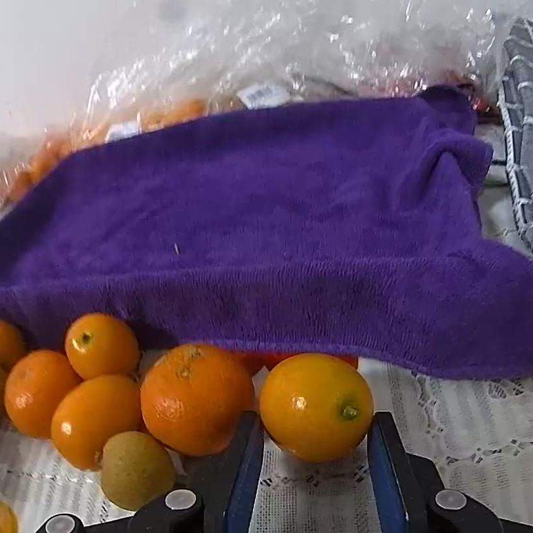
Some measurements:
Looking from the camera, where would a wedge on the greenish-brown fruit at [138, 468] stop it from drifting sideways into the small smooth orange at [316, 407], right or left? Answer in JSON. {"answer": "right"}
In a mirrored, selfie-style preview of this shot, which way from the small smooth orange at [316, 407] is the greenish-brown fruit at [138, 468]: left or right? Answer in JSON. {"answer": "right"}
